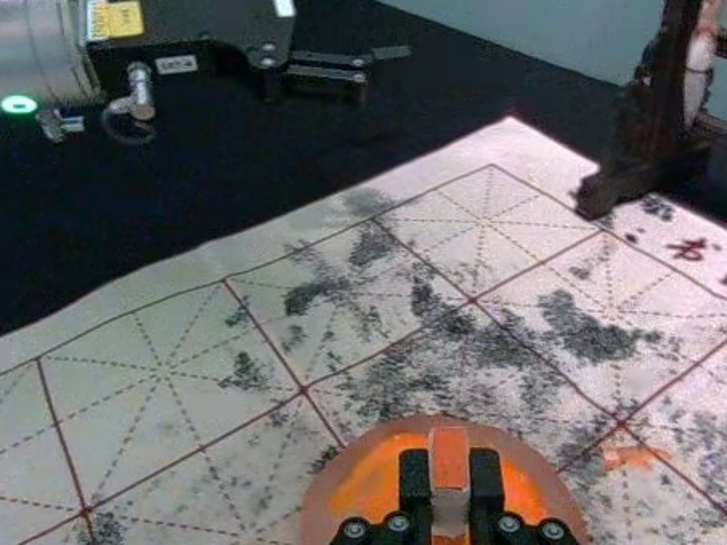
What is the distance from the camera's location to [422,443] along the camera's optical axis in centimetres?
24.6

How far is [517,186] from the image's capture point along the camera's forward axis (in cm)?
40.0

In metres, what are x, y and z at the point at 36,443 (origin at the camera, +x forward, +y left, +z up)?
(0.290, 0.143, -0.075)

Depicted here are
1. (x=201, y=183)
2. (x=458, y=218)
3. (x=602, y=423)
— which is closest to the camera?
(x=602, y=423)

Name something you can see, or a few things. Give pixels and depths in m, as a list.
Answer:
- block (451, 462): 0.155 m
- pale peach dish (328, 510): 0.232 m

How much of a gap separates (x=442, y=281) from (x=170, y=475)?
162 mm

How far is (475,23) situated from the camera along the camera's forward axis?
1.989ft

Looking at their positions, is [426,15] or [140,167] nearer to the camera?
[140,167]

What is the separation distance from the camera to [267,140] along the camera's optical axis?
48.6cm

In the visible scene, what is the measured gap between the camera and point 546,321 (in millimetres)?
307

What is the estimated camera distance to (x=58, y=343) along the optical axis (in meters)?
0.337

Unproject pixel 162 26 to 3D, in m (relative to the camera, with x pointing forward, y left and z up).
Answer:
(0.300, 0.093, 0.115)

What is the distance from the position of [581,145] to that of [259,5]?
9.44 inches

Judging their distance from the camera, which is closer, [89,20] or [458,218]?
[89,20]

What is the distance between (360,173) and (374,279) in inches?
4.46

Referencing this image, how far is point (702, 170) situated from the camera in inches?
15.11

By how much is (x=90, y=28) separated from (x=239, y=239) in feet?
0.462

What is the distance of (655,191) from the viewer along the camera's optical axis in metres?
0.377
